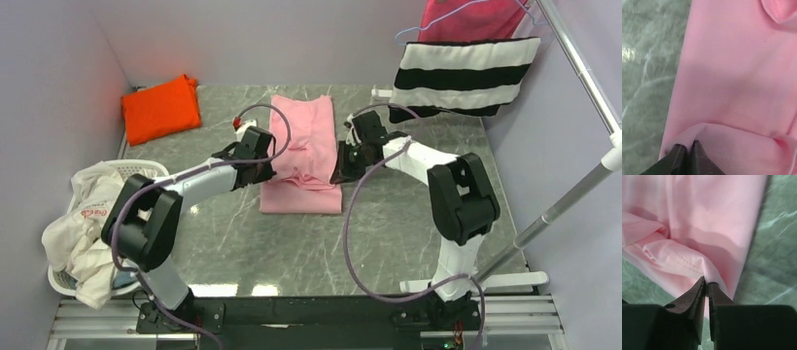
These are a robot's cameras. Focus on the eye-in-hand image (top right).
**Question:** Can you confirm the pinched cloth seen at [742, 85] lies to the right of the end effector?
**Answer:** yes

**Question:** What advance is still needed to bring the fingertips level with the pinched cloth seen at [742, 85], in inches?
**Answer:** It's 2.4 inches.

